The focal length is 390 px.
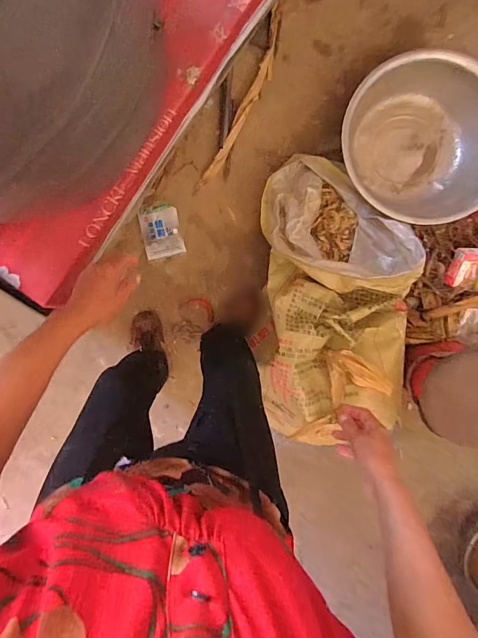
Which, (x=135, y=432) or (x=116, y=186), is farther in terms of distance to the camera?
(x=135, y=432)

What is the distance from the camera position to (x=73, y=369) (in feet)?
3.687

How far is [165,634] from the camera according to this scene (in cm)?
21.5

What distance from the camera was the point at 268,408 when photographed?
106.1cm

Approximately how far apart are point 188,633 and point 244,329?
935 millimetres

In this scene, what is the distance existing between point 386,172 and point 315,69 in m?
0.333

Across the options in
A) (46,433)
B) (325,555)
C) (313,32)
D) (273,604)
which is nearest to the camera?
(273,604)

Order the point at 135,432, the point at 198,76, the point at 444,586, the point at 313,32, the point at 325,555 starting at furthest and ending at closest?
the point at 325,555, the point at 313,32, the point at 135,432, the point at 198,76, the point at 444,586

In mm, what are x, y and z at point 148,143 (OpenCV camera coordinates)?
(-159, -307, 625)

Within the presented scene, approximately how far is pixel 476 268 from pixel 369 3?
75.4 cm

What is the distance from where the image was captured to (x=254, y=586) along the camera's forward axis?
268 millimetres

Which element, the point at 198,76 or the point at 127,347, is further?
the point at 127,347

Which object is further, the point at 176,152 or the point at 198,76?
the point at 176,152

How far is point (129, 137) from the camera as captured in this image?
0.603 metres

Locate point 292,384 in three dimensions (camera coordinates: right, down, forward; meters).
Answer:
(0.117, 0.145, 0.980)

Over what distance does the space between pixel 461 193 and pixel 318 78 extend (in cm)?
48.3

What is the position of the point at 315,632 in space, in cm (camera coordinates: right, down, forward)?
(4.1, 17.8, 26.1)

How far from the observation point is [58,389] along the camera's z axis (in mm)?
1122

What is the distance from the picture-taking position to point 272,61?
95.8 cm

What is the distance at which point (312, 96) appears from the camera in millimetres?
1010

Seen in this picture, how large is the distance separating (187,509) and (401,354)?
874mm

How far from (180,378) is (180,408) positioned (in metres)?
0.085

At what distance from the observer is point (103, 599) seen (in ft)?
0.731
